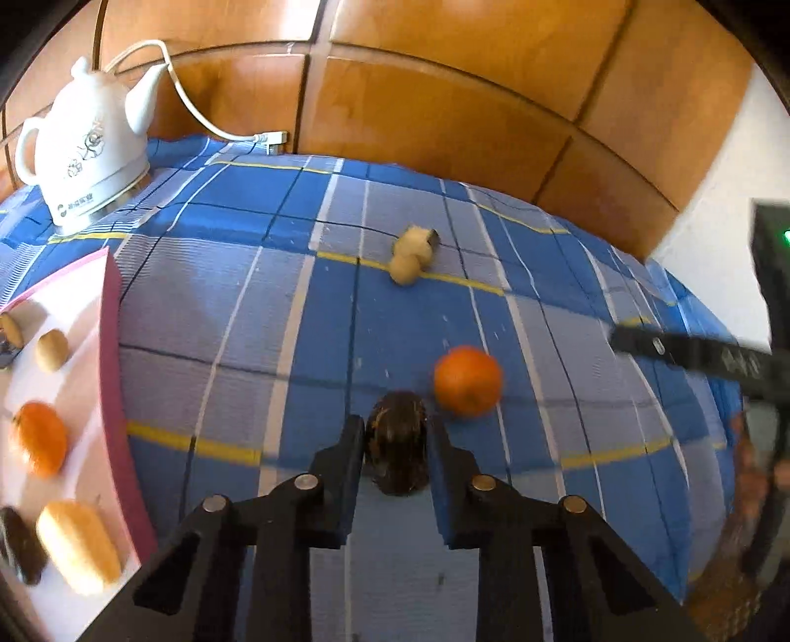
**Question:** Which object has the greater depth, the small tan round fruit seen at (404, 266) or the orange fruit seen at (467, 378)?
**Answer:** the small tan round fruit

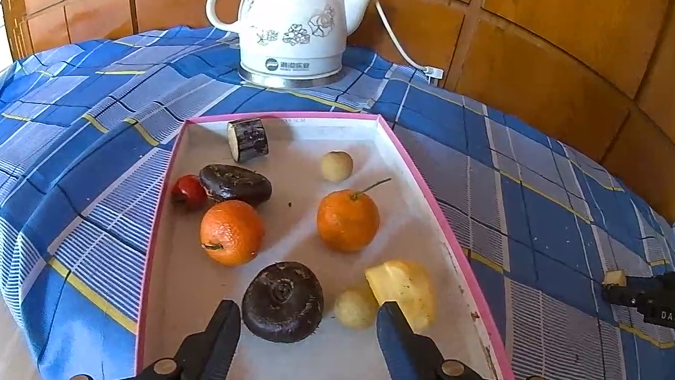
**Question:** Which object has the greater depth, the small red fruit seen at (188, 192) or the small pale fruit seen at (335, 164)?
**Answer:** the small pale fruit

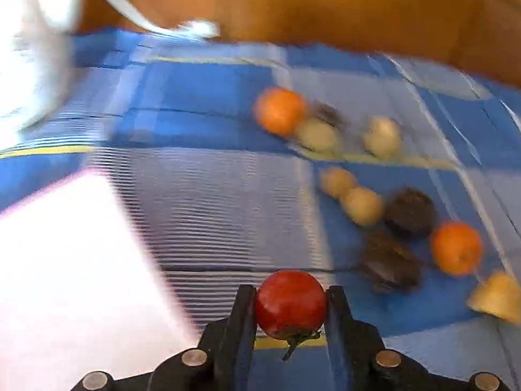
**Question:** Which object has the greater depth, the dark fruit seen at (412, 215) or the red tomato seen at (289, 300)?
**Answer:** the dark fruit

